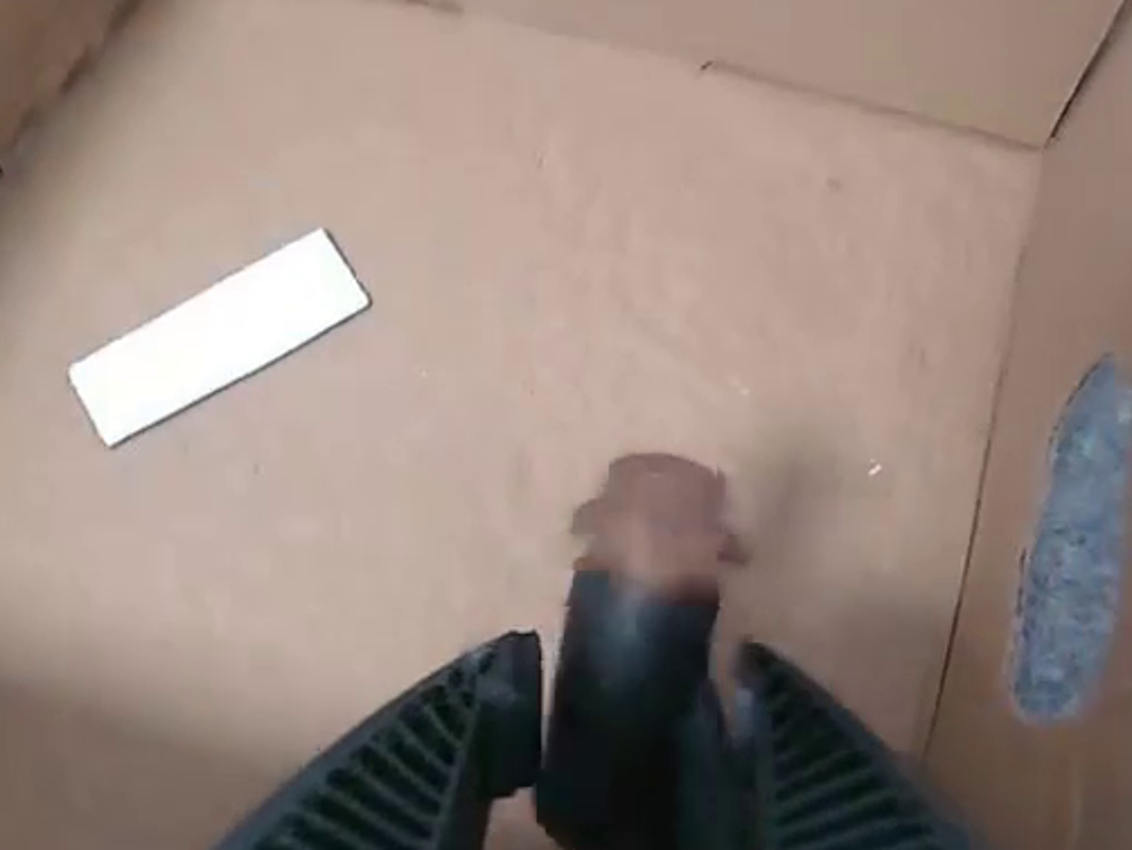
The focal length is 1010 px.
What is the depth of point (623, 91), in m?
0.200
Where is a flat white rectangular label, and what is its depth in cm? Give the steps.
Pixel: (219, 334)
Opposite edges: (86, 412), (348, 265)
Size in pixels = sqrt((348 - 86)**2 + (412 - 265)**2) = 300 px
Actual size ~ 5.2 cm
Depth = focal length * actual size / size in pixels = 1010 * 5.2 / 300 = 17.5 cm
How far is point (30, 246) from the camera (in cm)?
18.7
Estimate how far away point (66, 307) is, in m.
0.183
